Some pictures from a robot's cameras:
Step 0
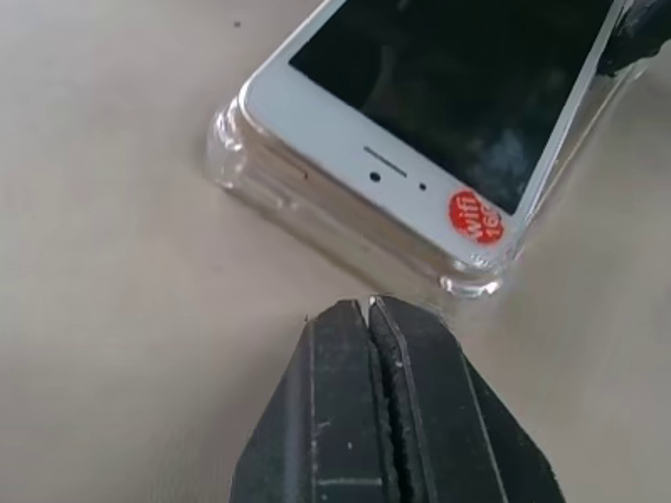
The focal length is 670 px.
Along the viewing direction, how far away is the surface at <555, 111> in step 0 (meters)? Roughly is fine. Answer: 0.15 meters
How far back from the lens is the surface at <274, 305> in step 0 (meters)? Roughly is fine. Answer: 0.11 meters
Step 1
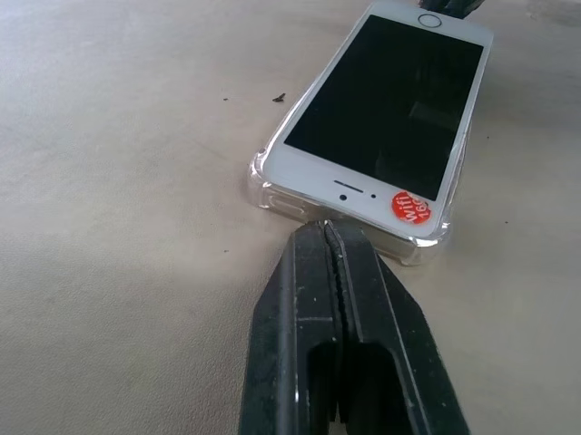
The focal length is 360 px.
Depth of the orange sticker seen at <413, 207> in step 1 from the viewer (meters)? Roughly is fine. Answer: 0.10 meters
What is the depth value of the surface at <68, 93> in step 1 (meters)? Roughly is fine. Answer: 0.13 meters
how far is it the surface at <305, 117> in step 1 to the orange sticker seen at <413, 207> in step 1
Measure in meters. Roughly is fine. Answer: 0.05 meters
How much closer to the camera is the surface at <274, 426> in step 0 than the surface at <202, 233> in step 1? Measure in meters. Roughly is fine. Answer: 0.03 meters
